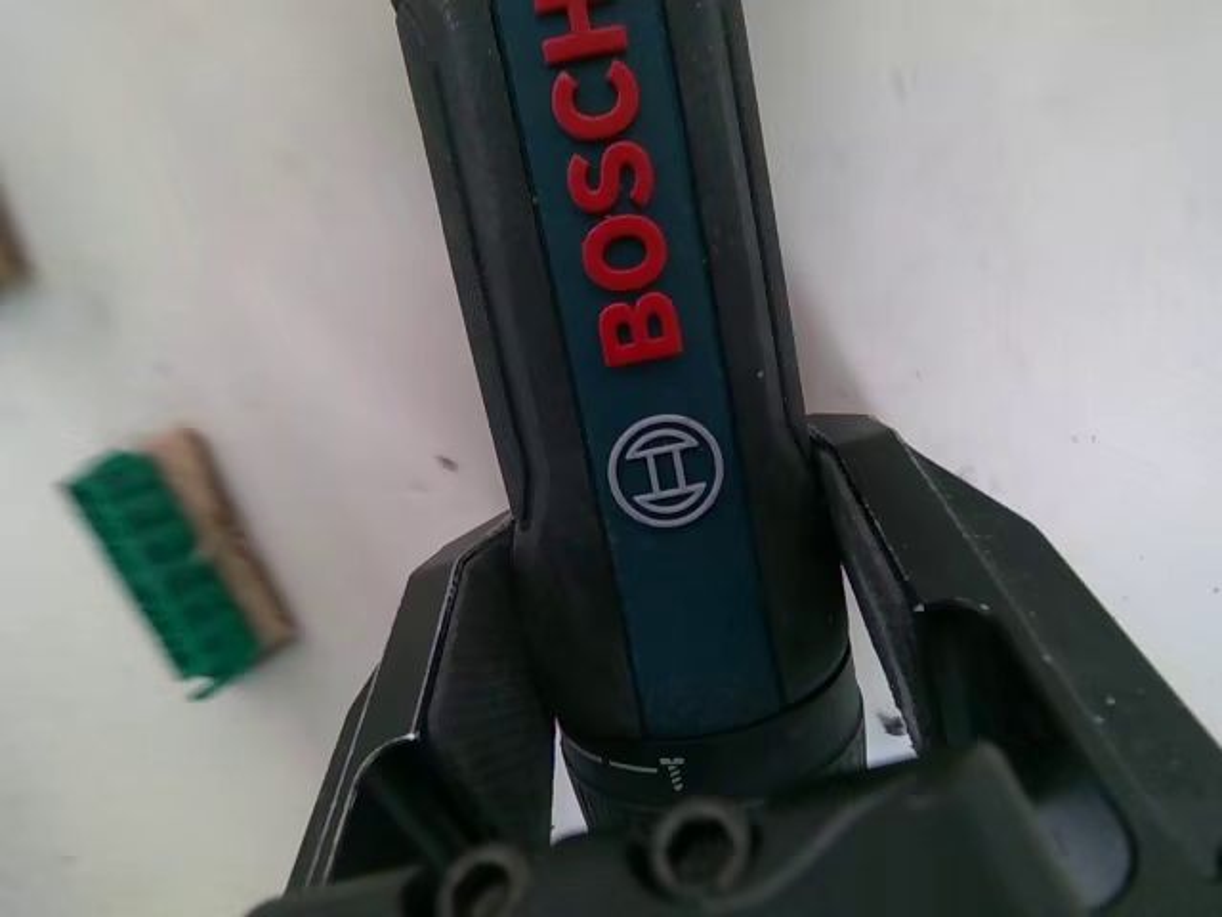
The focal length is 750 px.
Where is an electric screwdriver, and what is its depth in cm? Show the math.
Pixel: (640, 383)
Opposite edges: (489, 414), (795, 353)
Size in the image = √((795 - 489)² + (414 - 353)²) = 312 px
Real size ≈ 3.2 cm
Depth = focal length × real size / size in the image = 750 × 3.2 / 312 = 7.7 cm
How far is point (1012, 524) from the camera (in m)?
0.066
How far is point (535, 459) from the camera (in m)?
0.077
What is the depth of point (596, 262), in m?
0.071
